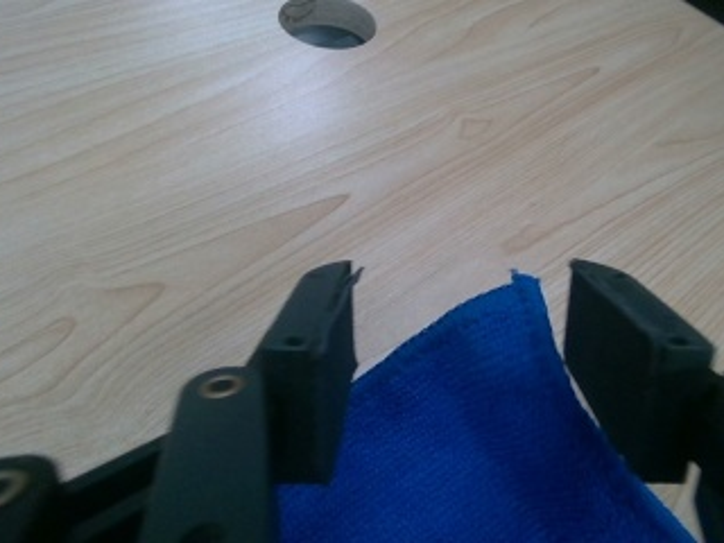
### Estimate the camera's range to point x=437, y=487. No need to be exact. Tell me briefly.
The image puts point x=437, y=487 at a depth of 0.13 m.

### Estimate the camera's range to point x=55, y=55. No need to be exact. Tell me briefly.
The image puts point x=55, y=55 at a depth of 0.22 m.

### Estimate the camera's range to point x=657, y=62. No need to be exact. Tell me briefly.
The image puts point x=657, y=62 at a depth of 0.27 m.

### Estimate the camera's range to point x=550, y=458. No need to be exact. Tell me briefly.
The image puts point x=550, y=458 at a depth of 0.13 m.

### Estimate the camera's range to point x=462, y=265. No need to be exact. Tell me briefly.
The image puts point x=462, y=265 at a depth of 0.18 m.

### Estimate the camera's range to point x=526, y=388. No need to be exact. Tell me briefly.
The image puts point x=526, y=388 at a depth of 0.13 m.

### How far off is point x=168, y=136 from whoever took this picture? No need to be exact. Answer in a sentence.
Relative to the camera, point x=168, y=136 sits at a depth of 0.20 m.

